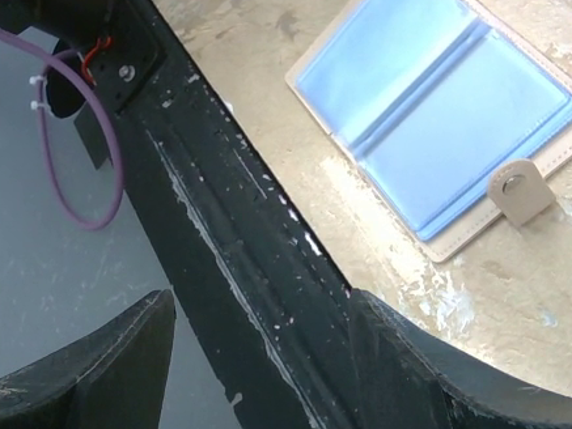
(1) What's the depth to the small tan bifold card holder (millimeters)? Spell it out.
Solution: Two hundred sixty-six millimetres
(2) would the small tan bifold card holder be more than 40 millimetres across
Return a boolean.
Solution: True
